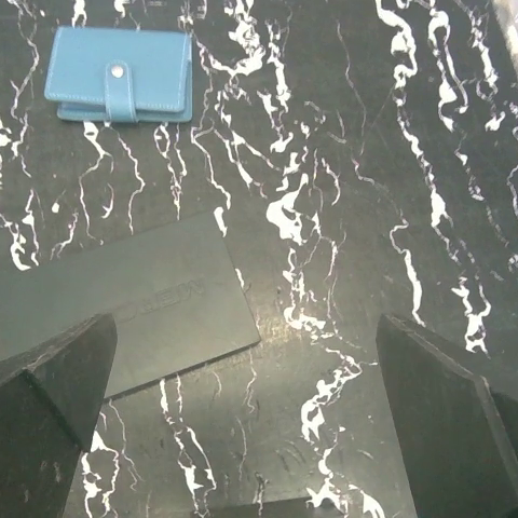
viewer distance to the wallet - 35.8 cm.
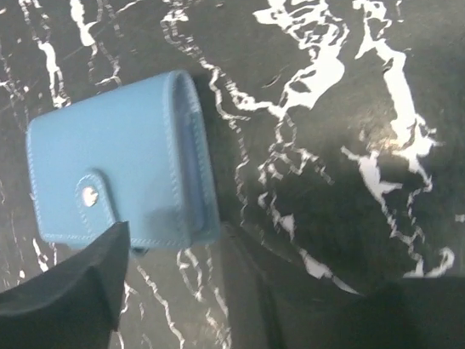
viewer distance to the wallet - 16.8 cm.
